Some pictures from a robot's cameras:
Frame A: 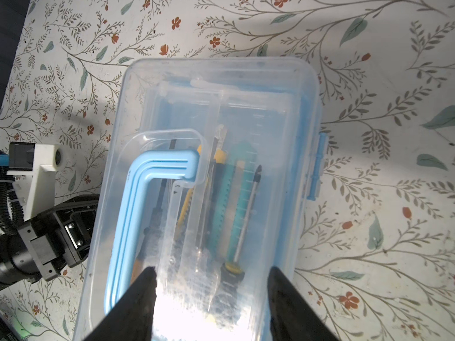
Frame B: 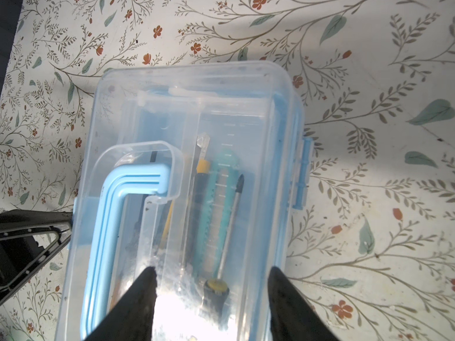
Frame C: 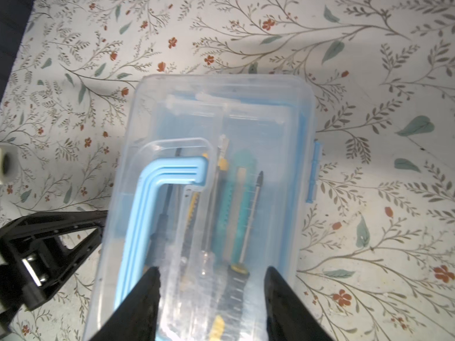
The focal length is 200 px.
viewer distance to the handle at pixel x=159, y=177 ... 14 centimeters.
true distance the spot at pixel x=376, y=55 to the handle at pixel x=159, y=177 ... 27 centimeters.
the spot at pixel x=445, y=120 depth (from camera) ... 22 centimeters.
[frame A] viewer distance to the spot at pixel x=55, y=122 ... 34 centimeters.
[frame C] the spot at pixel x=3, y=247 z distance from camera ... 14 centimeters.
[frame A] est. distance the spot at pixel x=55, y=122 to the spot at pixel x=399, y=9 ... 52 centimeters.
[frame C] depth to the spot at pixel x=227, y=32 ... 28 centimeters.
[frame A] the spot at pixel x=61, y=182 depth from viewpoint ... 33 centimeters.
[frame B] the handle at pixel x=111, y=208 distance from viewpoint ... 12 centimeters.
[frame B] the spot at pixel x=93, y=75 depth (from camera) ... 31 centimeters.
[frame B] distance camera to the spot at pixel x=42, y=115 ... 35 centimeters.
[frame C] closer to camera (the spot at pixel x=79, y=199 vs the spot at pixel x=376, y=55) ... The spot at pixel x=376, y=55.
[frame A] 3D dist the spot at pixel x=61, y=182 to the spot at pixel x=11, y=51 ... 37 centimeters.
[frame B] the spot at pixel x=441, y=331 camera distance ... 18 centimeters.
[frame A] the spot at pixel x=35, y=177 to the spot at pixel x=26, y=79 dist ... 32 centimeters.
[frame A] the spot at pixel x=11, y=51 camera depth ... 42 centimeters.
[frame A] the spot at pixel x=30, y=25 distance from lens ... 38 centimeters.
